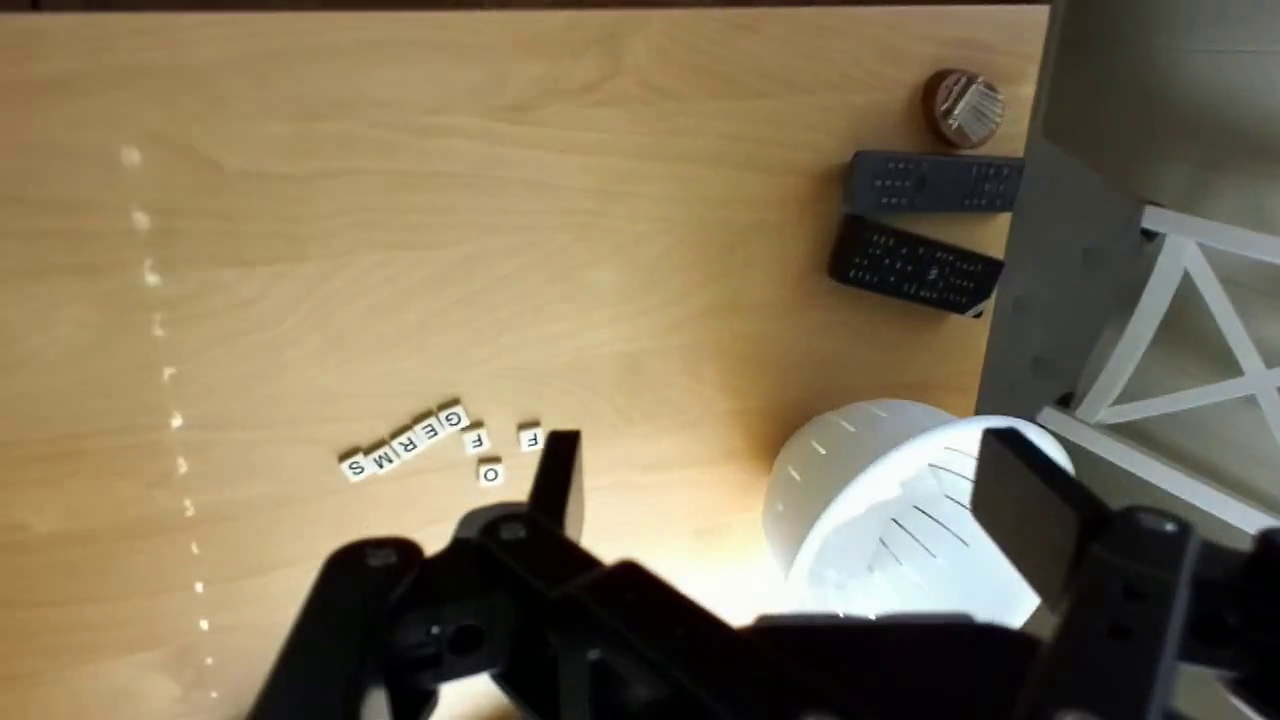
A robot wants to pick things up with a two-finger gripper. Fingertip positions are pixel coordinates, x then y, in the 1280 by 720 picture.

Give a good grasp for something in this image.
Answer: [[881, 304], [922, 220]]

